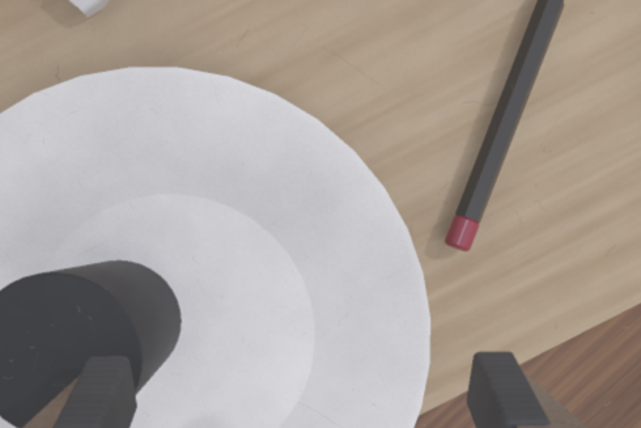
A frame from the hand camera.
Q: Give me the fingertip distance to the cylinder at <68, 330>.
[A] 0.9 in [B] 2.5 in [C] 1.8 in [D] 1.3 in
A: [B]
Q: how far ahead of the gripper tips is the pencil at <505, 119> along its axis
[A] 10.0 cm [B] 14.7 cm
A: [A]
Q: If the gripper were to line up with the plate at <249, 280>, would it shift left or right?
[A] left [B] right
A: [A]
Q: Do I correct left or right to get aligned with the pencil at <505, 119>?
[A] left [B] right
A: [B]
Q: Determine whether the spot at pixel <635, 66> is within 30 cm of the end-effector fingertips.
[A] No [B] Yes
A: [B]
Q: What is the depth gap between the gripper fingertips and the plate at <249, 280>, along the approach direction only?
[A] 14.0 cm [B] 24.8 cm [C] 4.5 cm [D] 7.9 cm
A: [D]
